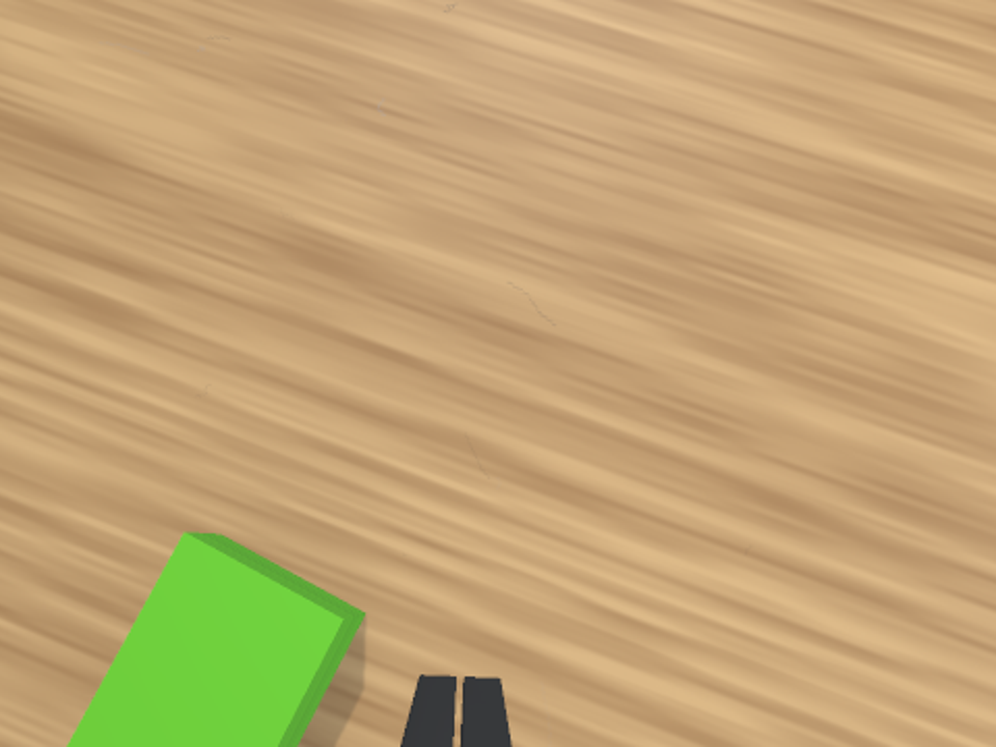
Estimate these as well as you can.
Find the left/right offset of the block at (220,654) relative to the tips of the gripper.

61 mm to the left

Q: how far are the fingertips from pixel (46,316)?

roughly 198 mm

What forward distance along the gripper's axis separates the fingertips from the block at (220,654)?

roughly 72 mm

Robot, is pixel (501,582) under 50 mm from your finger tips? (yes/no)

no

